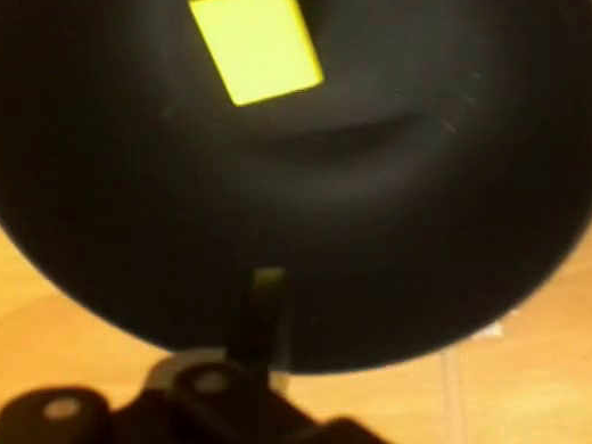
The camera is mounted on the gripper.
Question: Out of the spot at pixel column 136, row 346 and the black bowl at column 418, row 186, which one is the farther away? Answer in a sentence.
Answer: Of the spot at pixel column 136, row 346 and the black bowl at column 418, row 186, the more distant from the viewpoint is the spot at pixel column 136, row 346.

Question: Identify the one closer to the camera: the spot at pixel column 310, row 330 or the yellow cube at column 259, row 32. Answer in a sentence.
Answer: Of the spot at pixel column 310, row 330 and the yellow cube at column 259, row 32, the camera is closer to the yellow cube at column 259, row 32.

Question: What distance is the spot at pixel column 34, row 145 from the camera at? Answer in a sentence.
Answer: The camera is separated from the spot at pixel column 34, row 145 by 9.8 inches.

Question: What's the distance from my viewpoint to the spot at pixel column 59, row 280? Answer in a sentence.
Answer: The spot at pixel column 59, row 280 sits 10.0 inches from the camera.

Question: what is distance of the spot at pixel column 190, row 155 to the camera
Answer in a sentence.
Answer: The range from the camera to the spot at pixel column 190, row 155 is 11.5 inches.

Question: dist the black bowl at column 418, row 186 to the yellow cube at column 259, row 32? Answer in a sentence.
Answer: The actual distance between the black bowl at column 418, row 186 and the yellow cube at column 259, row 32 is close to 3.3 inches.

